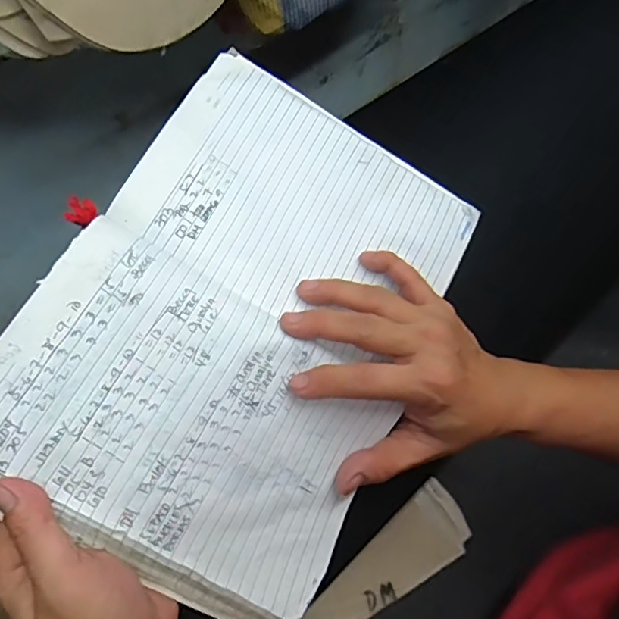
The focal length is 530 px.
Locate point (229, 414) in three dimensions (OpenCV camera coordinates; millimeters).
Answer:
(-42, 53, 275)

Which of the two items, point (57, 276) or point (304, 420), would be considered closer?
point (57, 276)

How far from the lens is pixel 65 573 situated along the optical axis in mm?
217

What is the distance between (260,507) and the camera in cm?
28.1

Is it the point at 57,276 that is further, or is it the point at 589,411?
the point at 589,411

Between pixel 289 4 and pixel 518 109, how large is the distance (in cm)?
56.6

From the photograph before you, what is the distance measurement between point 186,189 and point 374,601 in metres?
0.375

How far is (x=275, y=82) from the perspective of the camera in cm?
32.7

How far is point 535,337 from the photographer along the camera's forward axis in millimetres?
1070

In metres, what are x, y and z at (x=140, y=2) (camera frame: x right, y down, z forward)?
(-0.092, -0.167, 0.275)

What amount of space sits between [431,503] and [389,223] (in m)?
0.289

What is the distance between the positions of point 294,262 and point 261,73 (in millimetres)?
124

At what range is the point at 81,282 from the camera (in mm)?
249

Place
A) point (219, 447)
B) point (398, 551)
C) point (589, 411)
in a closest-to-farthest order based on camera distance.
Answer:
point (219, 447) < point (589, 411) < point (398, 551)

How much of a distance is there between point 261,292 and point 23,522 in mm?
155

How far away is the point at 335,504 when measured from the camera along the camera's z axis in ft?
0.986

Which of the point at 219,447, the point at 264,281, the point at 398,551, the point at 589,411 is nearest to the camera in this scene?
the point at 219,447

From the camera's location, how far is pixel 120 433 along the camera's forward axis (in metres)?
0.255

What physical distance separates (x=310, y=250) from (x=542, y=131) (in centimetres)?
70.6

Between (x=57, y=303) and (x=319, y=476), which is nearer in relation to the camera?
(x=57, y=303)

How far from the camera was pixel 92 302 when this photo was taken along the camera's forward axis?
251 millimetres

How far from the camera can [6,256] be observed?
501 millimetres

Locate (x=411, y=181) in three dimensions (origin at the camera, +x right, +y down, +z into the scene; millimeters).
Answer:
(67, -85, 351)
